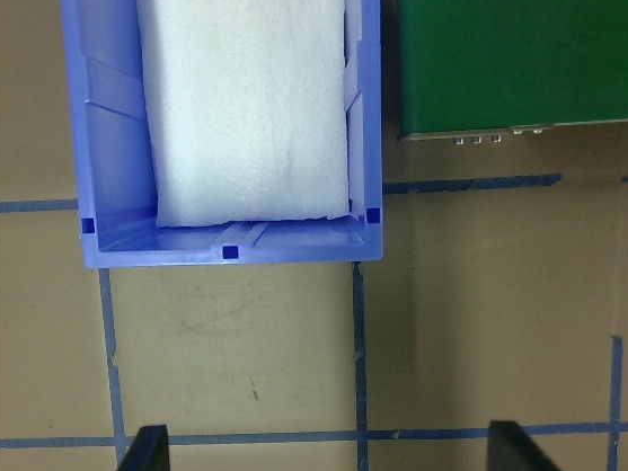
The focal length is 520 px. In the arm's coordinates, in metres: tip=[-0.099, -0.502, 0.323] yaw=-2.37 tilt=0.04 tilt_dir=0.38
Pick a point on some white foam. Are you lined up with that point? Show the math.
White foam: at (244, 51)
Where the gripper would land: (312, 276)
Gap right in the picture ≈ -0.054 m
Gap up in the picture ≈ 0.194 m
Picture right, in the arm's axes = (cos(yaw), sin(yaw)) = (cos(-2.37), sin(-2.37)) = (-0.717, -0.697)
Picture up, in the arm's axes = (-sin(yaw), cos(yaw)) = (0.697, -0.717)
Move = gap right × picture right + gap up × picture up = -0.054 × (-0.717, -0.697) + 0.194 × (0.697, -0.717) = (0.174, -0.101) m
New position = tip + move = (-0.099, -0.502) + (0.174, -0.101) = (0.075, -0.603) m
Length of the move = √(0.174² + (-0.101)²) = 0.201 m
Lined up (within 0.02 m)? 0.201 ≥ 0.02, so no
